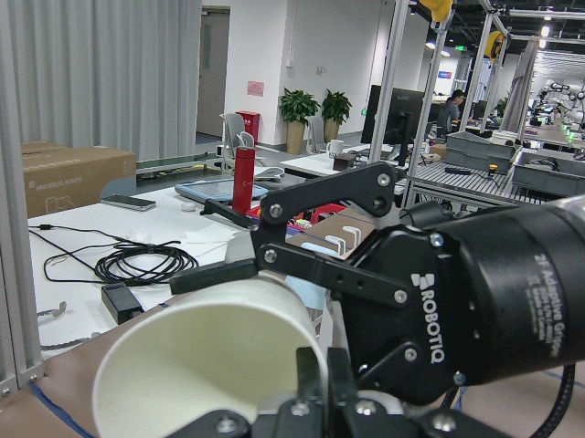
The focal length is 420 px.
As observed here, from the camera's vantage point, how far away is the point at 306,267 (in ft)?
0.571

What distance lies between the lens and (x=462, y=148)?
93.19 inches

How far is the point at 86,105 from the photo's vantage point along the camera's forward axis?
3.675 metres

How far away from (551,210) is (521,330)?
2.32 inches

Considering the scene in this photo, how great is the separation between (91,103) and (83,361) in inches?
145.57

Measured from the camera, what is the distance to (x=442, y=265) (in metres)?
0.182

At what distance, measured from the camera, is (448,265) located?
0.181 meters

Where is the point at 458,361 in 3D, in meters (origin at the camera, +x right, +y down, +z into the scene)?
(0.071, 0.062, 0.185)

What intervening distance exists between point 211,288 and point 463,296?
0.103 meters

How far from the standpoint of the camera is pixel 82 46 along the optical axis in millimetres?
3514

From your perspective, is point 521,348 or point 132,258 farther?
point 132,258

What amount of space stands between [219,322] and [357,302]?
2.56 inches

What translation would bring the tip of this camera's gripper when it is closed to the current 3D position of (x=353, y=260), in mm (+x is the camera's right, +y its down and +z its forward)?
(13, -40, 25)

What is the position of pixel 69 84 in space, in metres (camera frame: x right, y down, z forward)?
(-1.863, -1.133, 3.507)

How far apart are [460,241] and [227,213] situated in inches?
47.28

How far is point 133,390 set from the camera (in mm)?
179

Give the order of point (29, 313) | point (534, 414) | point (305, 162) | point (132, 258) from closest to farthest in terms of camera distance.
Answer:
1. point (29, 313)
2. point (534, 414)
3. point (132, 258)
4. point (305, 162)

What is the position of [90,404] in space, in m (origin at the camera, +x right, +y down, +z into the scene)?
(-0.238, 0.214, 0.492)

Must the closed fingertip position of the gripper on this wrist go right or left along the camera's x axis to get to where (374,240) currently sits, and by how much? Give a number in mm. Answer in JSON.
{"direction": "right", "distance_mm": 23}

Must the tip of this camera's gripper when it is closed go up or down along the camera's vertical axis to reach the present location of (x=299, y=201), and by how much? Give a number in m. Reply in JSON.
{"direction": "up", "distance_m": 0.066}

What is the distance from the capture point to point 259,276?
181 mm

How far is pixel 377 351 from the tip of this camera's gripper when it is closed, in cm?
3.2

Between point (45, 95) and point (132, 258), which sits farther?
point (45, 95)

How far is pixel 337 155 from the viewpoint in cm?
236.7

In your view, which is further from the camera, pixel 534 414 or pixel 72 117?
pixel 72 117

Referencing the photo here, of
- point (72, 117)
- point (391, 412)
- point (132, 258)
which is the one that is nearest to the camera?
point (391, 412)

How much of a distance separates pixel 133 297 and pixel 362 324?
2.354 ft
